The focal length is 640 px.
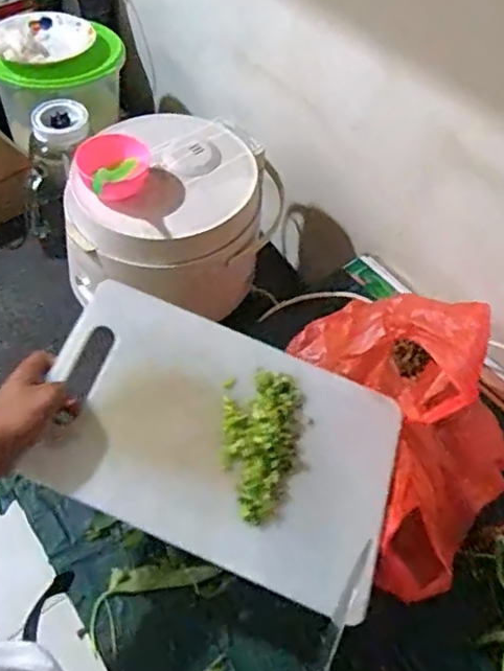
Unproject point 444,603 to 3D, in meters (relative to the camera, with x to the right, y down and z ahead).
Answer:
(0.211, 0.290, 0.805)

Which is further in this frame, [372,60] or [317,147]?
[317,147]

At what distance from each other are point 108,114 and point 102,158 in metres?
0.356

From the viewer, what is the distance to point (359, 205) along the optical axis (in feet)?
3.539

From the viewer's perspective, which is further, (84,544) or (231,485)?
(84,544)

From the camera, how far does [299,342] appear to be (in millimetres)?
892

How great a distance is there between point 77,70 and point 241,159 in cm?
38.5

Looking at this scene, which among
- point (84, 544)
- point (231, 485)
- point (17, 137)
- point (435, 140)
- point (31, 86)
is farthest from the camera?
point (17, 137)

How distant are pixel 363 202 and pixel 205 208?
1.123ft

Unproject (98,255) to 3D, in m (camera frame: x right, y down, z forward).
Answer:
(-0.207, -0.109, 0.839)

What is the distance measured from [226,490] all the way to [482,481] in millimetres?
325

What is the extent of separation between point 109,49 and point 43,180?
28.3cm

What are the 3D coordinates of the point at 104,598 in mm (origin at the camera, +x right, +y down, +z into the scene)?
(-169, 286, 762)

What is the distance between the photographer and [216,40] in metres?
1.112

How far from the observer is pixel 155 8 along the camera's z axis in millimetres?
1170

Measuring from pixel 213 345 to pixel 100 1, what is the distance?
925 mm

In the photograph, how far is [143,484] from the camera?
65.6 cm

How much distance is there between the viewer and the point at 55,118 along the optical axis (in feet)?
3.193

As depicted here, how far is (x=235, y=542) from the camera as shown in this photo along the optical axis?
2.130ft

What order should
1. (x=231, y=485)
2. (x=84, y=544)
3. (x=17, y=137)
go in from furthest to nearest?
(x=17, y=137), (x=84, y=544), (x=231, y=485)

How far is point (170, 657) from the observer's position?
74.2cm

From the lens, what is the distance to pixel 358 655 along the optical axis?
791 millimetres

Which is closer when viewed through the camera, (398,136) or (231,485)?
(231,485)
